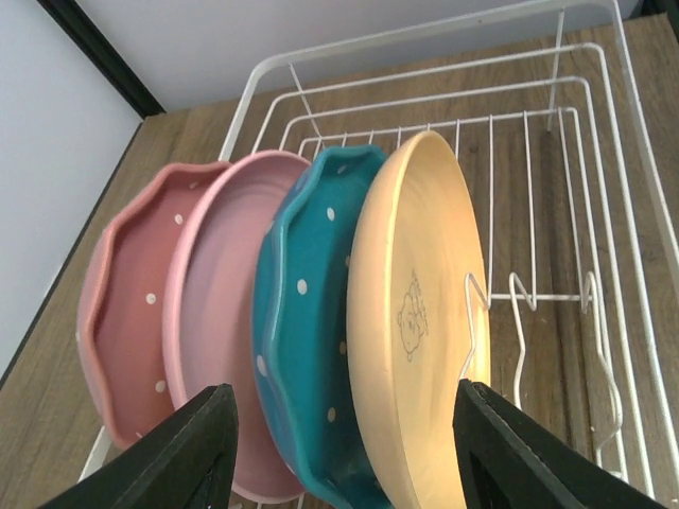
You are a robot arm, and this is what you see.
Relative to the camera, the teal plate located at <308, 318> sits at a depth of 7.3 inches.
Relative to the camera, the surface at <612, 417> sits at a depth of 10.4 inches.
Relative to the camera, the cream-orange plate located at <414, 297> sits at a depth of 9.0 inches.
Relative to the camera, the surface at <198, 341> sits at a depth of 7.8 inches.
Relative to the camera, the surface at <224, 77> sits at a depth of 25.8 inches.
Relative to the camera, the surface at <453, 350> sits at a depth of 10.6 inches.
